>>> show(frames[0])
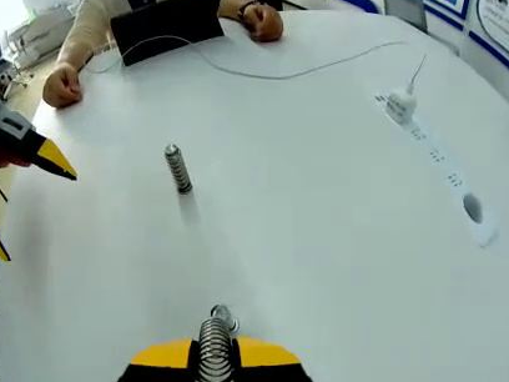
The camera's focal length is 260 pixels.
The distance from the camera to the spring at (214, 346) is 102 mm.
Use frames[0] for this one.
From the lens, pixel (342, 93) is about 367 mm away.
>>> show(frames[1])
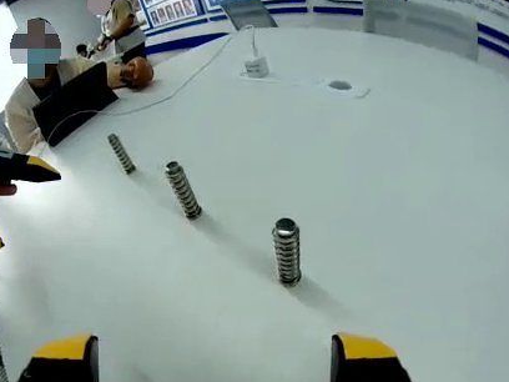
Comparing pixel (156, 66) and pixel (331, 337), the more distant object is pixel (156, 66).
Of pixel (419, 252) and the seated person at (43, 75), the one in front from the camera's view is pixel (419, 252).
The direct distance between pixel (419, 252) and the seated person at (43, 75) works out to 1052 mm.
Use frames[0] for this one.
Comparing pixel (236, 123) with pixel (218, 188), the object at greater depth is pixel (236, 123).
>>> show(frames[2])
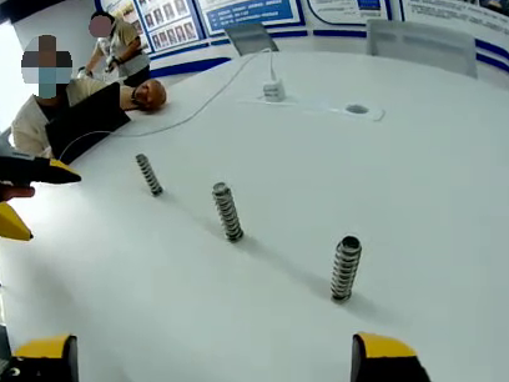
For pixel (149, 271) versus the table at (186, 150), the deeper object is the table at (186, 150).
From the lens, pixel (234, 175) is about 322 mm away.
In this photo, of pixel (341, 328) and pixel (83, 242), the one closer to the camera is pixel (341, 328).
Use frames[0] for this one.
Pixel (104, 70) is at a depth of 460 mm.
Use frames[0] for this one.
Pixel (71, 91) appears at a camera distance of 370 mm.
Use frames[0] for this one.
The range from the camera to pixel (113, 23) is 356 mm.
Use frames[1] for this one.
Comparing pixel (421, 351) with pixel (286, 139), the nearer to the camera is pixel (421, 351).
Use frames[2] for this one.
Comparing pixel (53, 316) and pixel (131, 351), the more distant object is pixel (53, 316).
